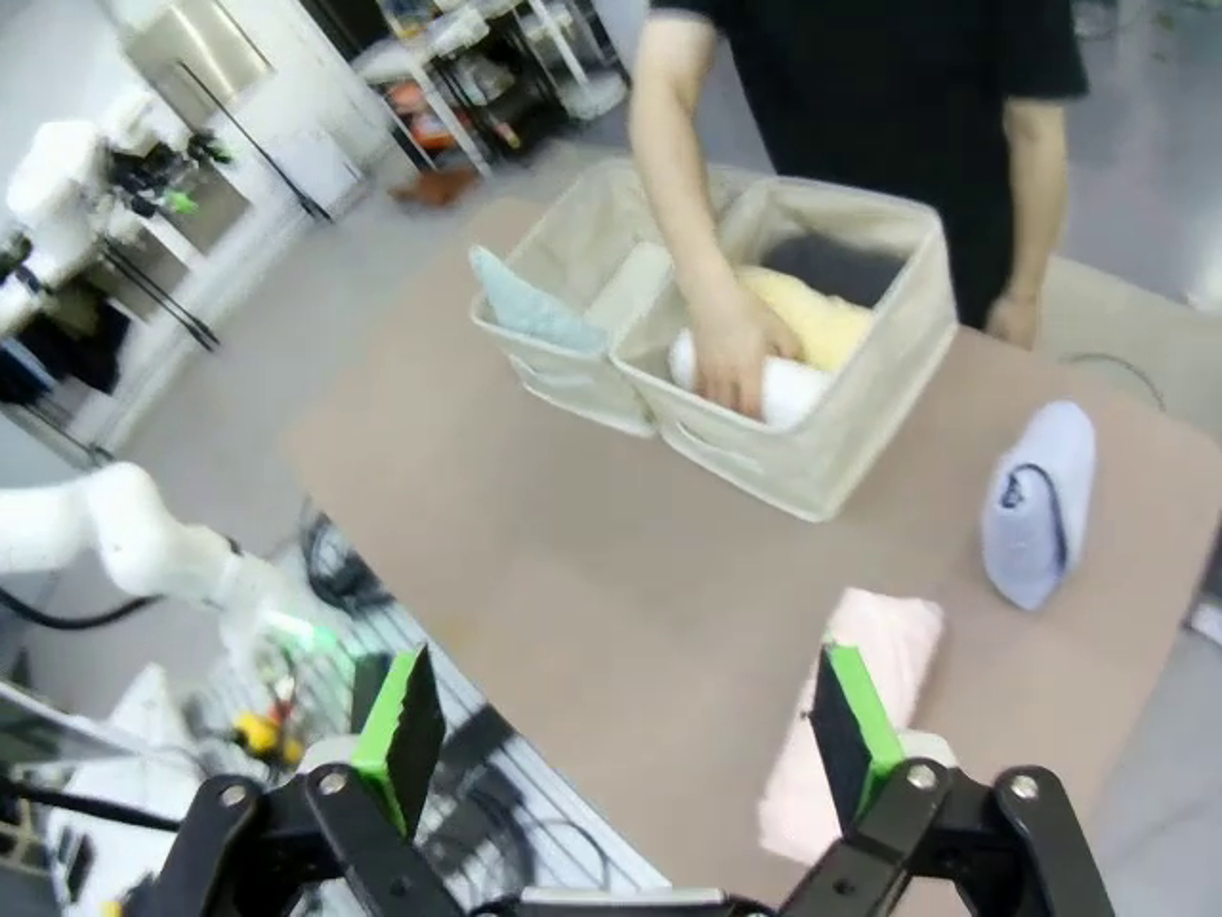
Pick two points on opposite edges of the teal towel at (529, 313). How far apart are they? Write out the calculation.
Actual size ≈ 5.1 cm
Edges: (517, 332), (544, 292)
Apparent size = √((544 − 517)² + (332 − 292)²) = 48 px
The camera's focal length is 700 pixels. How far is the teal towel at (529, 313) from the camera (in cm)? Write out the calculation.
Distance from the camera = focal length × actual size / apparent size = 700 × 5.1 / 48 = 74.4 cm
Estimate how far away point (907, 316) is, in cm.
55.8
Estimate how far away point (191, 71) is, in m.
2.890
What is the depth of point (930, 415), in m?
0.618
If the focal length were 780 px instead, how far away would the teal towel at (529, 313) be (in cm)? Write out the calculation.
Distance from the camera = focal length × actual size / apparent size = 780 × 5.1 / 48 = 82.9 cm
